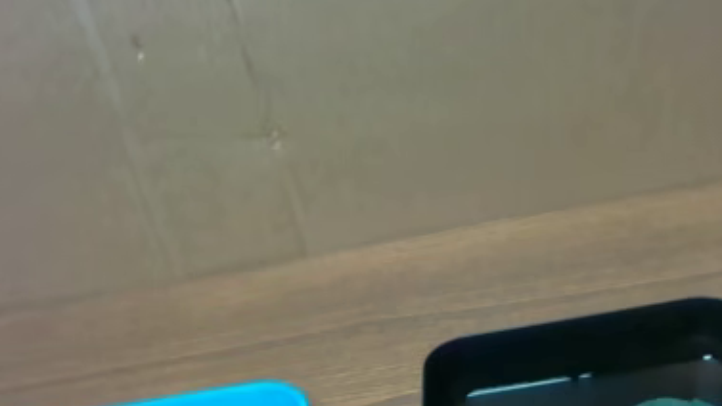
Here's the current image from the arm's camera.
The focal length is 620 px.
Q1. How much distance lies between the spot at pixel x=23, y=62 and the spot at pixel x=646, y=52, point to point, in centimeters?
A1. 57.9 centimeters

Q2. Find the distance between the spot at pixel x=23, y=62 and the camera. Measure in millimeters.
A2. 635 millimeters

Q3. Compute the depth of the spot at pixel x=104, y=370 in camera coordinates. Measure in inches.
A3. 21.2 inches

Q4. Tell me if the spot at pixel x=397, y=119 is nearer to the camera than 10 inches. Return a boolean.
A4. False

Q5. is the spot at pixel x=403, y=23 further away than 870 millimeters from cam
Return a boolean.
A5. False

